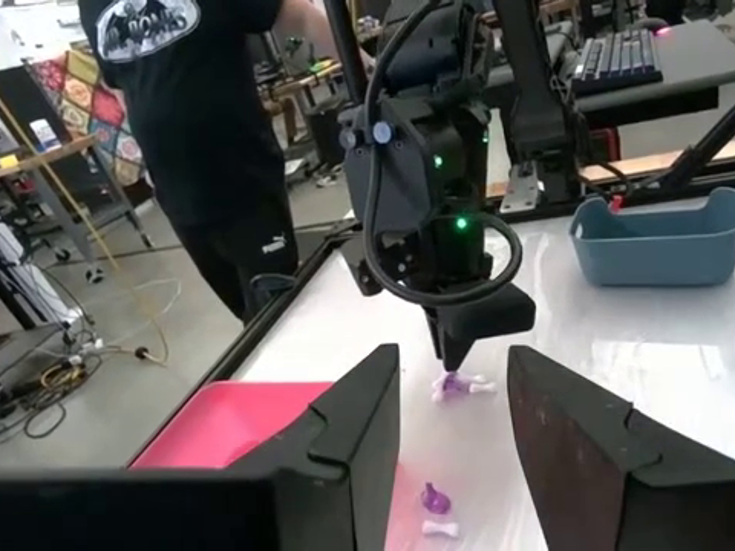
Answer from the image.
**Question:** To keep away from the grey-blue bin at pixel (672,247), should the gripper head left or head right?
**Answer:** Left.

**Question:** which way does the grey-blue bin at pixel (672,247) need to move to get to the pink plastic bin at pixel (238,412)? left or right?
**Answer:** Left.

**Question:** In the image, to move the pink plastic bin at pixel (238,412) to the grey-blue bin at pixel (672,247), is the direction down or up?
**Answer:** Up.

